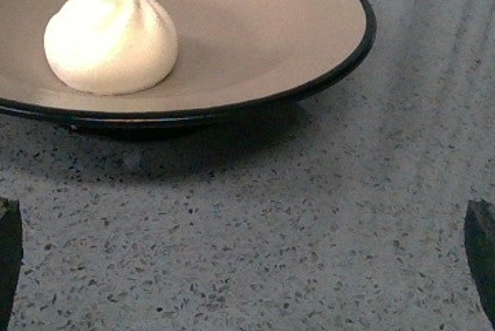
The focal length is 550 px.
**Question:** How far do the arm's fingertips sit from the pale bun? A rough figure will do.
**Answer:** The fingertips are 131 mm from the pale bun.

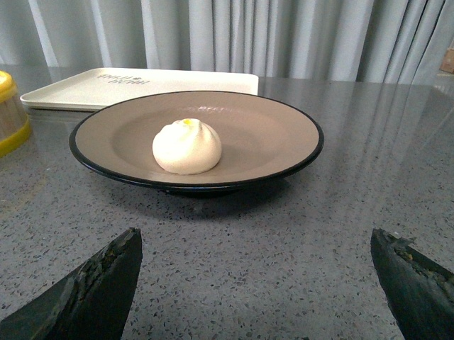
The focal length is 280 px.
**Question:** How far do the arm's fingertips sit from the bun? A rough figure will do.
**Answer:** The fingertips are 131 mm from the bun.

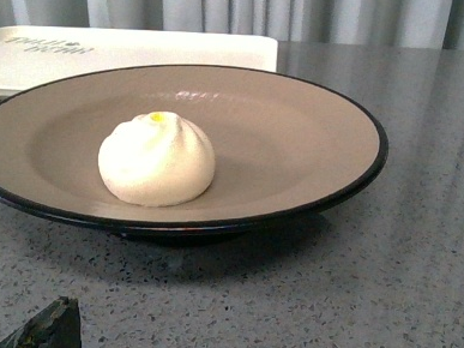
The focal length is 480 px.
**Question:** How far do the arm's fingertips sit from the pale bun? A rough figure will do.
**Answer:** The fingertips are 132 mm from the pale bun.

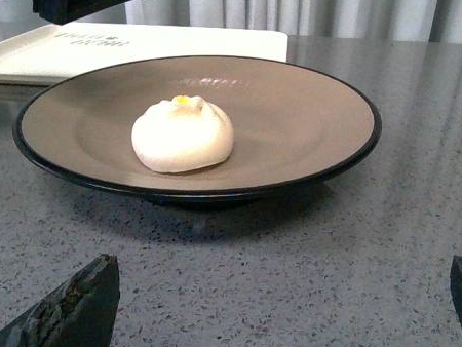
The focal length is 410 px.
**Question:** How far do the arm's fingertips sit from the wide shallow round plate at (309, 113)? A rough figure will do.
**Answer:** The fingertips are 207 mm from the wide shallow round plate.

